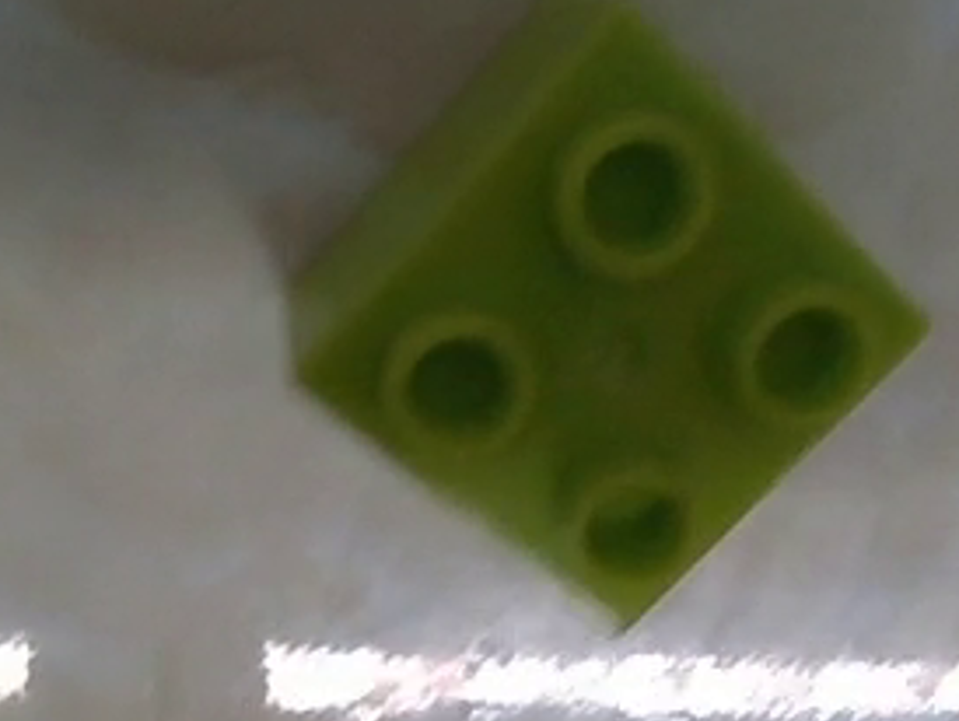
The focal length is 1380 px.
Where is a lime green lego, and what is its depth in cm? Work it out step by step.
Position in the image: (593, 309)
Opposite edges: (446, 495), (759, 137)
Span in the image = sqrt((759 - 446)^2 + (495 - 137)^2) = 476 px
True span: about 3.1 cm
Distance = focal length * true span / span in the image = 1380 * 3.1 / 476 = 9.0 cm
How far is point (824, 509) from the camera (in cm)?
12.1
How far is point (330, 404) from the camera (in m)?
0.091
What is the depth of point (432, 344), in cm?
8.8
